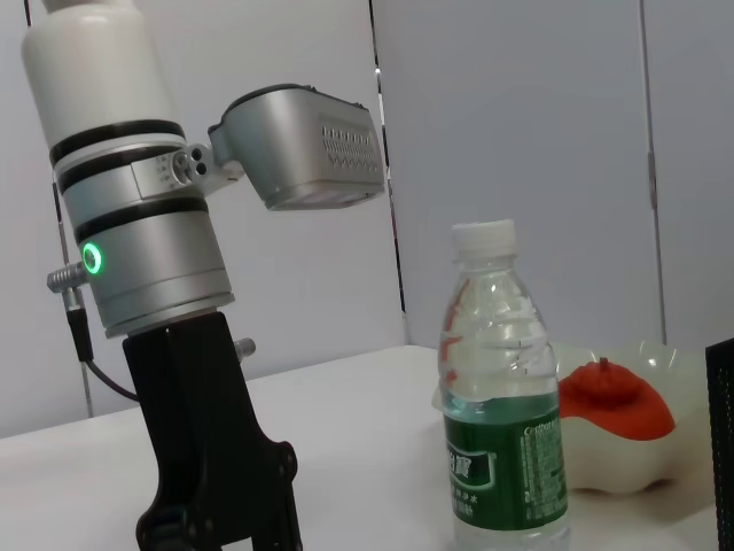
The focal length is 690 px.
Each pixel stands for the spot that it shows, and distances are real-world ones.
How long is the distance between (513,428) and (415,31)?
624 mm

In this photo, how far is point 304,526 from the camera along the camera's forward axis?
0.429 metres

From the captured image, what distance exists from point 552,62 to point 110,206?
1.647 feet

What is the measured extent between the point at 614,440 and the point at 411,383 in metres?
0.370

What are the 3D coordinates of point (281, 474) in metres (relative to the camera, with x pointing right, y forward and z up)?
(-0.041, 0.306, -0.087)

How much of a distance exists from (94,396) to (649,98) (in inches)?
25.16

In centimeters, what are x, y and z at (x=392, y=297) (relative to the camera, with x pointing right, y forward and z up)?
(2.5, 94.0, -2.8)

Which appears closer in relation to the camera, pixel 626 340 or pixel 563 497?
pixel 563 497

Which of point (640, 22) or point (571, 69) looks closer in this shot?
point (640, 22)

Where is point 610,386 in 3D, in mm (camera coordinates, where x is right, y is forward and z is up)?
(152, 449, -70)

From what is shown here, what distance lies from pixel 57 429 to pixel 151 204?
0.520 m

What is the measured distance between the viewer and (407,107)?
87.4 centimetres

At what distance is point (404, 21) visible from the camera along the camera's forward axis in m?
0.852

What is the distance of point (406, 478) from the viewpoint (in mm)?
487

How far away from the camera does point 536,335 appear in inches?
13.36

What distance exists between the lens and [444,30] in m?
0.791

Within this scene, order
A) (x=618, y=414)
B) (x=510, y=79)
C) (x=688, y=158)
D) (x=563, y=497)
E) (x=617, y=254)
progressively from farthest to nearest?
(x=510, y=79) > (x=617, y=254) > (x=688, y=158) > (x=618, y=414) > (x=563, y=497)

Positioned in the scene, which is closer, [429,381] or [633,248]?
[633,248]

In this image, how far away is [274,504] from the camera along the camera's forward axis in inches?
11.75

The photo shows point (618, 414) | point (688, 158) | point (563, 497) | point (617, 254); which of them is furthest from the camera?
point (617, 254)

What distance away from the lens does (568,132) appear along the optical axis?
0.661 m

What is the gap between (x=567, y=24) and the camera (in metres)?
0.642

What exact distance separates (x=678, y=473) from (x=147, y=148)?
348 millimetres
